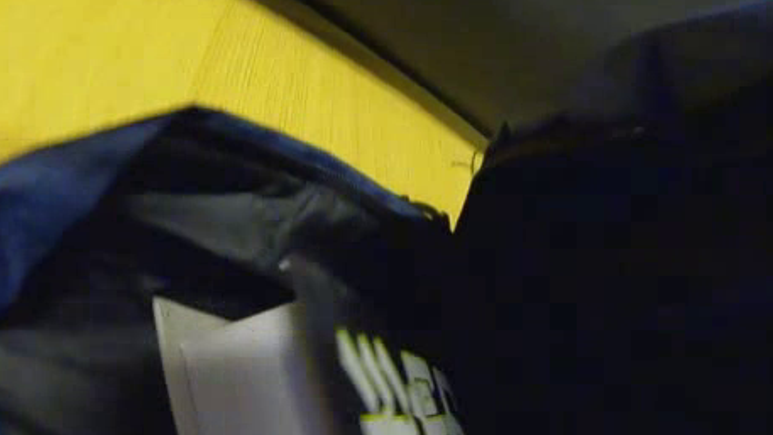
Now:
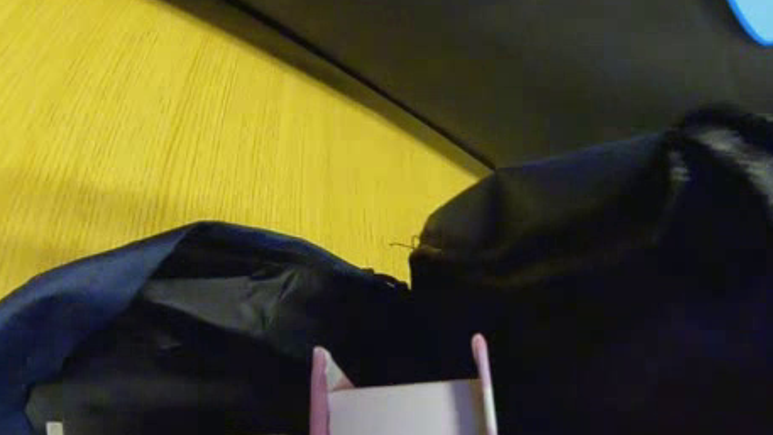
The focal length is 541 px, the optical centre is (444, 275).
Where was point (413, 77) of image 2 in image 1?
[447, 57]
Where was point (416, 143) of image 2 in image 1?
[445, 129]
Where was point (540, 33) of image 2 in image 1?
[585, 15]
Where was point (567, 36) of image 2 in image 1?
[612, 20]
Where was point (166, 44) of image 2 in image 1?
[189, 7]
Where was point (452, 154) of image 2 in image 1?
[477, 144]
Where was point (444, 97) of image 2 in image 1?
[476, 80]
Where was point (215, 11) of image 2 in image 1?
out of view
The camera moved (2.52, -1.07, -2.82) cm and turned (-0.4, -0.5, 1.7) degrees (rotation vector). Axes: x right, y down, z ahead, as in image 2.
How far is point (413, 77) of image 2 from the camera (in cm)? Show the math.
Same point in image 1: (447, 57)
Lens distortion: too large to triangulate
Depth ≈ 41.5 cm
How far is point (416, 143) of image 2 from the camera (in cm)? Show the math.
Same point in image 1: (445, 129)
Lens distortion: too large to triangulate
Depth ≈ 51.2 cm
